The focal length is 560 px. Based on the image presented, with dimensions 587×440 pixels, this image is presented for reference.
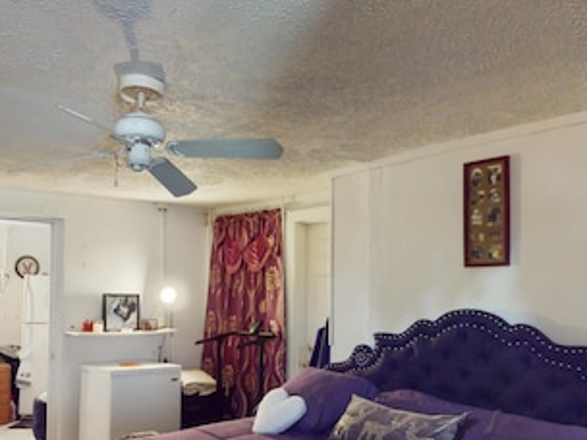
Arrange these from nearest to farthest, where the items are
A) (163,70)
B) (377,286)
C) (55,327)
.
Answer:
(163,70), (377,286), (55,327)

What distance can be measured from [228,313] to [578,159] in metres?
3.10

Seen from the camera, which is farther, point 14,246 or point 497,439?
point 14,246

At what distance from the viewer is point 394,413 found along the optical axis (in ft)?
8.85

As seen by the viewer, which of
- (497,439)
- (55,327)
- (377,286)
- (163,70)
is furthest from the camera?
(55,327)

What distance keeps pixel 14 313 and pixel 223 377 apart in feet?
9.14

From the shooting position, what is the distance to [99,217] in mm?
4704

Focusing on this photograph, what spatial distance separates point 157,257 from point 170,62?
3.36 metres

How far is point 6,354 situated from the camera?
18.5 feet

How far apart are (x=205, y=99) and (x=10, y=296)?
15.9 ft

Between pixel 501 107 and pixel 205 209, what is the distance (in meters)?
3.20

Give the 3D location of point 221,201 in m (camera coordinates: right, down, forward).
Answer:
(-0.68, -0.16, 5.11)

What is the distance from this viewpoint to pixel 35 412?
4452 millimetres

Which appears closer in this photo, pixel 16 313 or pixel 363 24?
pixel 363 24

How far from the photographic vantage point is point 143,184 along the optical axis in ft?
13.5

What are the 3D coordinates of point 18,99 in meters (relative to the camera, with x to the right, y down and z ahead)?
(-1.15, -0.51, 2.23)

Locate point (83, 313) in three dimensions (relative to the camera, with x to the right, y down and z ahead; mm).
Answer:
(-1825, 804, 4564)

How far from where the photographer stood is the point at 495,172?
3.21m

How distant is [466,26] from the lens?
197 cm

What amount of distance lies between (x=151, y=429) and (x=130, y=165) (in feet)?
10.0

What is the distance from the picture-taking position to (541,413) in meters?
2.78

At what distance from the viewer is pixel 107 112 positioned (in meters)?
2.45

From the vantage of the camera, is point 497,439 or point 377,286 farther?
point 377,286
